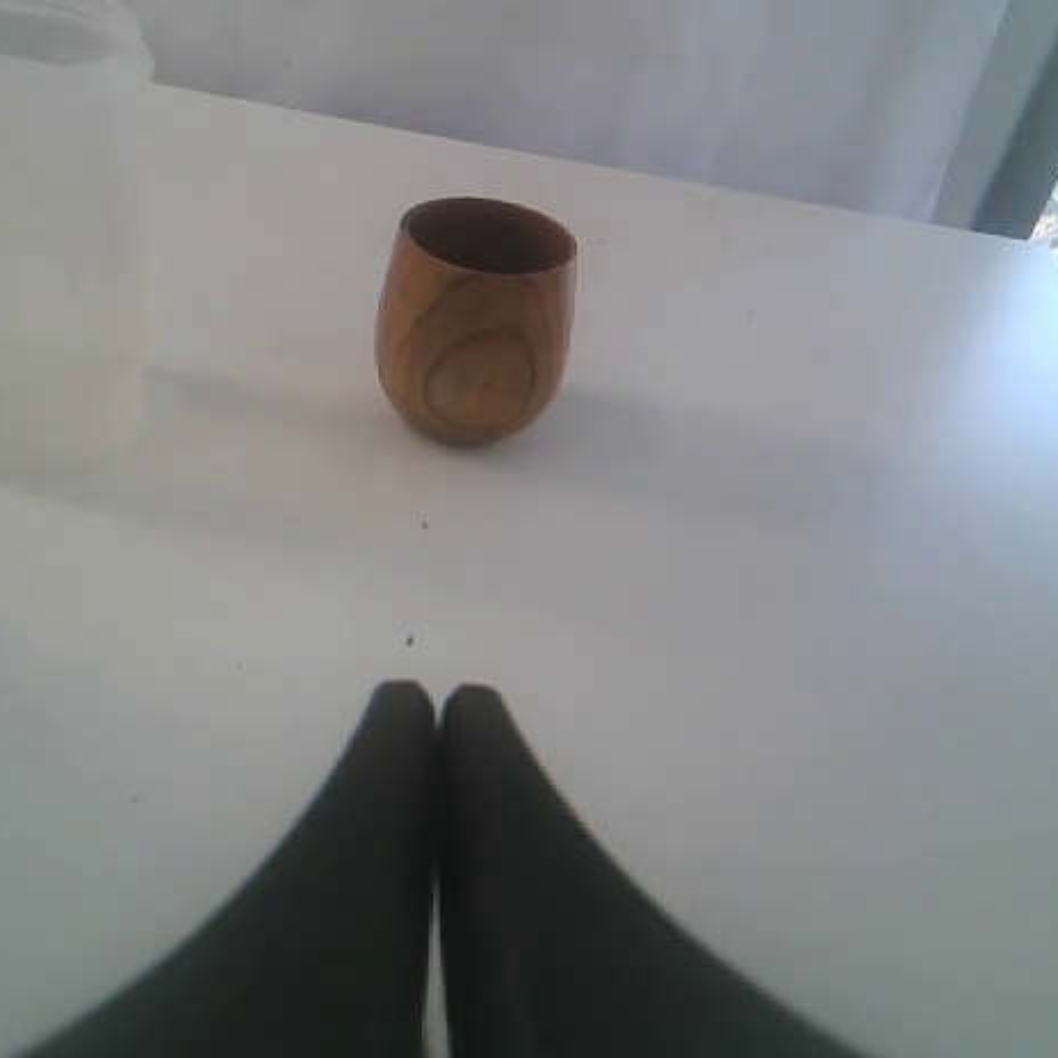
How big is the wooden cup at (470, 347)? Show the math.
True size ≈ 9.5 cm
Edges: (458, 444), (491, 198)
Apparent size = √((491 − 458)² + (444 − 198)²) = 248 px
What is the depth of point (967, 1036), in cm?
26.3
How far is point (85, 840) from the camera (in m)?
0.280
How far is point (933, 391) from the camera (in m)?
0.521
